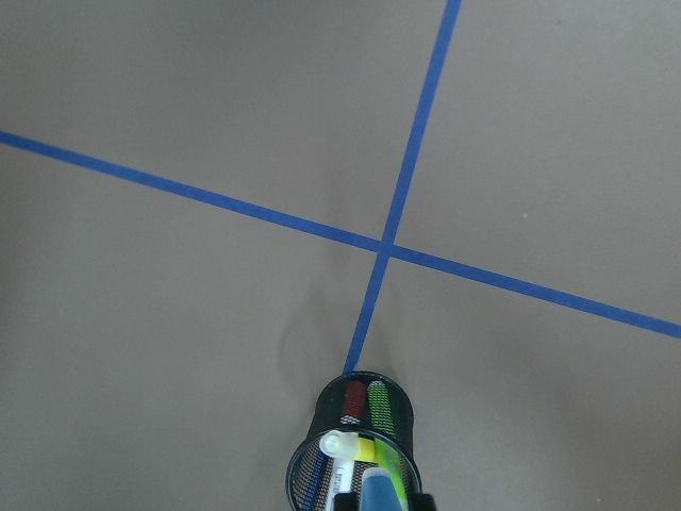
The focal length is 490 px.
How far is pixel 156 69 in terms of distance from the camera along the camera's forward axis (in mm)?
387

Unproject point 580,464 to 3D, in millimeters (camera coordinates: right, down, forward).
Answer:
(195, 171, 398)

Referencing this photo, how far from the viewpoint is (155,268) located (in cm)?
41.7

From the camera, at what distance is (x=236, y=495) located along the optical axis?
44.3 centimetres

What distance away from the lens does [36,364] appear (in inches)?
17.63

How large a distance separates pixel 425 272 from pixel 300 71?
0.181 metres

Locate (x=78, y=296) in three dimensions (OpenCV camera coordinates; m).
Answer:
(-0.231, 0.037, 0.431)

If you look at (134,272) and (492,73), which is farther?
(134,272)

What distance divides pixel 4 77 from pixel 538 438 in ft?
1.739

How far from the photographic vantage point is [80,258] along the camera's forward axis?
0.424 m

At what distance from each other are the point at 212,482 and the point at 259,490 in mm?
44

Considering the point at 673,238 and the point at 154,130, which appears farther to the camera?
the point at 154,130

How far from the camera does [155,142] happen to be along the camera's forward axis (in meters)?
0.398

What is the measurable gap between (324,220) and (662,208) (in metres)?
0.250

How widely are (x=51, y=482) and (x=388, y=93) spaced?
1.547 ft

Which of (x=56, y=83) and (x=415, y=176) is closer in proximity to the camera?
(x=415, y=176)

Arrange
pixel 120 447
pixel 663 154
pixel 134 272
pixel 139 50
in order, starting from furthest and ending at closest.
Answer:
pixel 120 447
pixel 134 272
pixel 139 50
pixel 663 154

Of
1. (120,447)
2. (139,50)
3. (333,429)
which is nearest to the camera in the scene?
(333,429)

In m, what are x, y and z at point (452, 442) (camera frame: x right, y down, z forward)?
(0.093, 0.157, 0.408)

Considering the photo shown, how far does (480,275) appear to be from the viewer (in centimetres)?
38.1

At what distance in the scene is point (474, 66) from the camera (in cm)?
35.7

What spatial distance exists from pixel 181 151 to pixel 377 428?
260mm

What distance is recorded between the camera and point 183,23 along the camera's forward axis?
1.243ft
